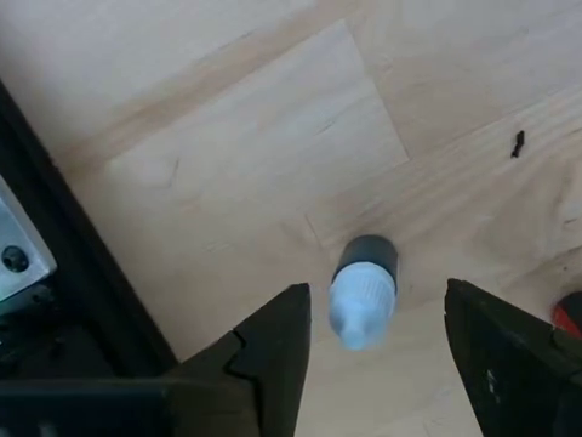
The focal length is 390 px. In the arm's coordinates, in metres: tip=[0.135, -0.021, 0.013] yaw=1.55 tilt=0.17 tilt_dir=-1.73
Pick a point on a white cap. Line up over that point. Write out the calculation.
White cap: at (363, 290)
Spot straight below the gripper: (374, 291)
Error right in the image ≈ -0.003 m
Error up in the image ≈ 0.000 m
Image right, in the arm's axes = (cos(yaw), sin(yaw)) = (cos(1.55), sin(1.55)) = (0.021, 1.000)
Image up, in the arm's axes = (-sin(yaw), cos(yaw)) = (-1.000, 0.021)
Move = error right · image right + error up · image up = -0.003 · (0.021, 1.000) + 0.000 · (-1.000, 0.021) = (0.000, -0.003) m
New position = tip + move = (0.135, -0.021) + (0.000, -0.003) = (0.135, -0.024) m
Length of the move = √(0.000² + (-0.003)²) = 0.003 m
Lined up to begin with (within 0.02 m)? 0.003 < 0.02, so yes
